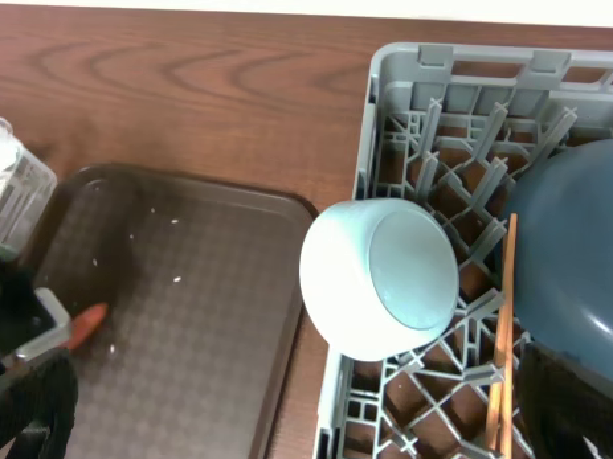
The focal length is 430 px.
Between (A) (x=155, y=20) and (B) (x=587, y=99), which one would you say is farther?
(A) (x=155, y=20)

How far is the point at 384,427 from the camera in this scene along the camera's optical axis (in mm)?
357

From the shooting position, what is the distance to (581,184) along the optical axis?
0.317 meters

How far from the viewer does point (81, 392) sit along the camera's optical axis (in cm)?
39.7

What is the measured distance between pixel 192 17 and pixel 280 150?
9.71 inches

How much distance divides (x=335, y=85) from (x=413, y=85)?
0.109 m

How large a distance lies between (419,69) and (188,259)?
0.290 metres

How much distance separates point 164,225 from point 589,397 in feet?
1.408

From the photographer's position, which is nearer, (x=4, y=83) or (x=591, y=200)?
(x=591, y=200)

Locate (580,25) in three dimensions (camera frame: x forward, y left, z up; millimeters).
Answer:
(489, -312, 233)

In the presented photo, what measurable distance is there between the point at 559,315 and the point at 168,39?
53.6 cm

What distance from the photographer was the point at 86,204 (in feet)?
1.547

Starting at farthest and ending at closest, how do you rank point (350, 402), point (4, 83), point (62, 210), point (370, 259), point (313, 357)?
1. point (4, 83)
2. point (62, 210)
3. point (313, 357)
4. point (350, 402)
5. point (370, 259)

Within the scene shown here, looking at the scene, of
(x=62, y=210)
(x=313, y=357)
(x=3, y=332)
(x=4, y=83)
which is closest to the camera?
(x=3, y=332)

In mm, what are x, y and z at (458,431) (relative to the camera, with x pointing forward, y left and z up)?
(351, -123, -165)

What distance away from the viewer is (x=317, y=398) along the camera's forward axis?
37.7 cm

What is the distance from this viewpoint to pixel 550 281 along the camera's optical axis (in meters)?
0.305

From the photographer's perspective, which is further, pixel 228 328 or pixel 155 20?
pixel 155 20

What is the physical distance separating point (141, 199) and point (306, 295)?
268 millimetres

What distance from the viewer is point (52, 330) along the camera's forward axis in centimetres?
32.8

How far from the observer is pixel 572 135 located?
0.427 meters

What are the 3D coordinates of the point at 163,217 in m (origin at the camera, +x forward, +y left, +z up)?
(0.455, 0.153, 0.013)

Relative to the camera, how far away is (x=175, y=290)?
425 mm
